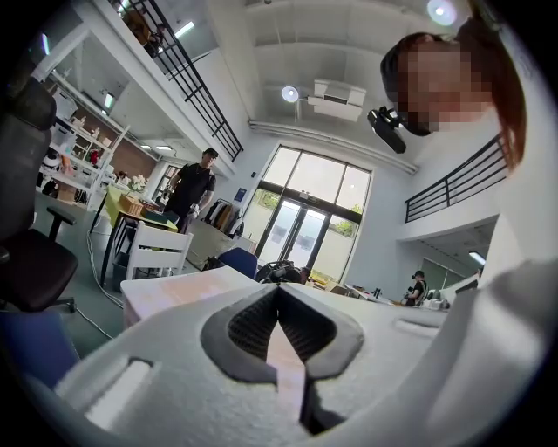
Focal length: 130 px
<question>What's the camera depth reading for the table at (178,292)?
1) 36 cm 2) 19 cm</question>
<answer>1</answer>
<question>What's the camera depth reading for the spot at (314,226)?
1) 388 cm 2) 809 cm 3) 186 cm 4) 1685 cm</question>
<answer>1</answer>
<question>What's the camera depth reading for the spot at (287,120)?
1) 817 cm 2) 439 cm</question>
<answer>2</answer>
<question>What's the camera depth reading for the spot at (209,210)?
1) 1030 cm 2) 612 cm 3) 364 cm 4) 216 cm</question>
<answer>3</answer>
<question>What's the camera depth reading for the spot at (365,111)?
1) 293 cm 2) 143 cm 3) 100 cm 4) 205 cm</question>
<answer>1</answer>
